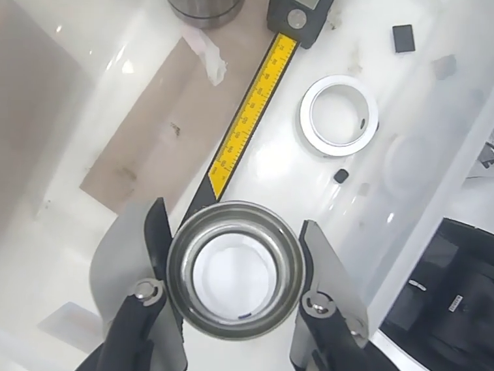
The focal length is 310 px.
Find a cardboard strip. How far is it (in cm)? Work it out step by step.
Location: (180, 117)
Edge pixels: (168, 57), (238, 105)
Apparent size = √((238 − 168)² + (105 − 57)²) = 85 px
Real size ≈ 5.6 cm
Distance from the camera = focal length × real size ÷ apparent size = 310 × 5.6 ÷ 85 = 20.4 cm
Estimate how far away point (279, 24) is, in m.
0.185
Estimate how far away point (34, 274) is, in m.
0.209
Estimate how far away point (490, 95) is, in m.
0.110
